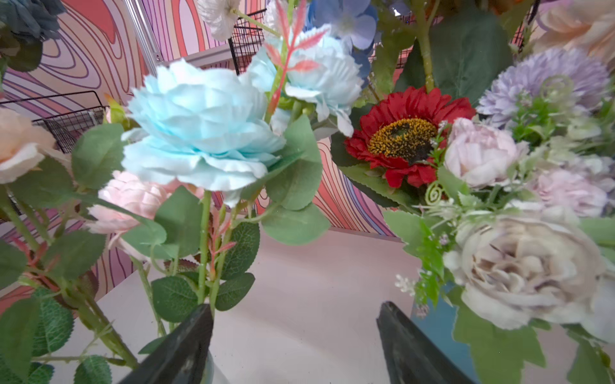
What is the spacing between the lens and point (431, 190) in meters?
0.138

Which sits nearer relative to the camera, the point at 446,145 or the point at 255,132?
the point at 255,132

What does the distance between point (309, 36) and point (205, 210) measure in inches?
4.30

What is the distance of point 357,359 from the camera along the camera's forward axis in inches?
13.09

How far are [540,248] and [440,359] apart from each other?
8.0cm

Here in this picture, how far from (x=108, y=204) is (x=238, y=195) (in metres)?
0.085

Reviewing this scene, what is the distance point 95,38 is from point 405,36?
0.727 m

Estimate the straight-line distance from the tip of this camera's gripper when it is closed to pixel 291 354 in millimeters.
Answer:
329

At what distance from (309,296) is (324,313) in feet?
0.153

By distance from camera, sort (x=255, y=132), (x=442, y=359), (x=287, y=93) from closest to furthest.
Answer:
(x=442, y=359)
(x=255, y=132)
(x=287, y=93)

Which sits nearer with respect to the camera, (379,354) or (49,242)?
(49,242)

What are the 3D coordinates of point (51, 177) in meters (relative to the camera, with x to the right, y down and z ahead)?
(-0.164, -0.009, 0.144)

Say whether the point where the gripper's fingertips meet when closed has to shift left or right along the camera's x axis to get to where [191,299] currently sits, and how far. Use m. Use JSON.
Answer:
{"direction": "left", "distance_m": 0.068}

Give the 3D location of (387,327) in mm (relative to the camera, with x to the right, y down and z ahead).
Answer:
(38, 52, 88)

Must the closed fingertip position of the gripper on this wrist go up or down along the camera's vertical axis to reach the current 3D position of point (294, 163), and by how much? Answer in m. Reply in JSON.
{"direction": "up", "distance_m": 0.066}

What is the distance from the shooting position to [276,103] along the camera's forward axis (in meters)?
0.116

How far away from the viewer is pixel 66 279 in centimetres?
14.8

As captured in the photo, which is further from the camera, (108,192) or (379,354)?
(379,354)

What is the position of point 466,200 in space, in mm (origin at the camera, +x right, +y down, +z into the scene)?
(100, 5, 124)

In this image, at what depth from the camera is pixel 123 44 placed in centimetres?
58.8

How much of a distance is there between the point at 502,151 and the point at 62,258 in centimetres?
28.8

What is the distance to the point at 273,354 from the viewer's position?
358 millimetres

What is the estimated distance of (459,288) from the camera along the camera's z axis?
130 millimetres

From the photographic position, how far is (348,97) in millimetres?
129

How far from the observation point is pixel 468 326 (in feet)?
0.426

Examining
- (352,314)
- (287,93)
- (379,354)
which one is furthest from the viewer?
(352,314)

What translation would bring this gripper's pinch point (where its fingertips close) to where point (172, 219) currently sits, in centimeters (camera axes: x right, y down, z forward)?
(-6.8, -3.5, 2.7)
